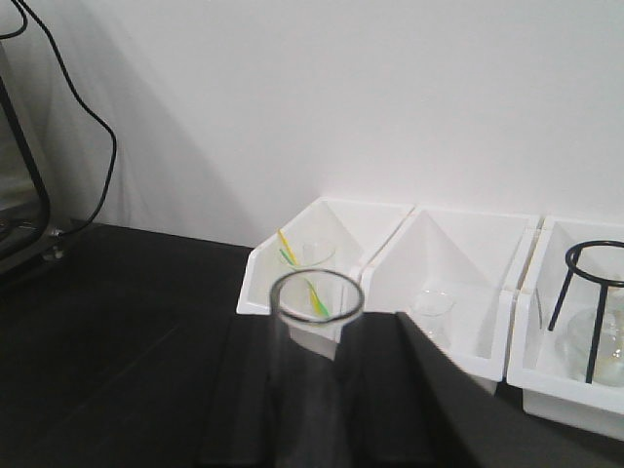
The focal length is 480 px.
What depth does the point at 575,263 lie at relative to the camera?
0.505 meters

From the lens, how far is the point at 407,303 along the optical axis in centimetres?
60.7

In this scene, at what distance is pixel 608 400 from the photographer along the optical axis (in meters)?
0.408

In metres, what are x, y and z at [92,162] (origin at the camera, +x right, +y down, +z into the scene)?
(-0.456, -0.117, 1.012)

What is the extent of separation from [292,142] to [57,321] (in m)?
0.472

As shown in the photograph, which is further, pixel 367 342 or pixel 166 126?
pixel 166 126

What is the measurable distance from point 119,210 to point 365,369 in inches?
41.08

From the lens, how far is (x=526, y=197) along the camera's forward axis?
24.00 inches

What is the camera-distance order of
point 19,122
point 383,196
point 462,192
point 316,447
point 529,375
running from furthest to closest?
point 19,122, point 383,196, point 462,192, point 529,375, point 316,447

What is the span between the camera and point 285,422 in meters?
0.086

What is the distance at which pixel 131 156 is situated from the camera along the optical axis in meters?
0.957

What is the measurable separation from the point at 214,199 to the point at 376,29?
1.423 feet

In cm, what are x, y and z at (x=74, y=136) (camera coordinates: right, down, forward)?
(-48.7, -16.8, 100.4)

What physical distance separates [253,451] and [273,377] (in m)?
0.018

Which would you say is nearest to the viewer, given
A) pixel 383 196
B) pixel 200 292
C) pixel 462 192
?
pixel 462 192

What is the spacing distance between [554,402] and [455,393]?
43.6 centimetres

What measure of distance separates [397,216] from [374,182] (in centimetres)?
6.4

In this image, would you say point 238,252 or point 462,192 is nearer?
point 462,192

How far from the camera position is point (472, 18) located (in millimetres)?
558

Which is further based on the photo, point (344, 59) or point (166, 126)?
point (166, 126)

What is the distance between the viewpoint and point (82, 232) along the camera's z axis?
1056 mm

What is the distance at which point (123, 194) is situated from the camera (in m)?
1.017

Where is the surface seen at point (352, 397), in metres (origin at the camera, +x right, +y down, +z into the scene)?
(0.007, 0.032, 0.088)
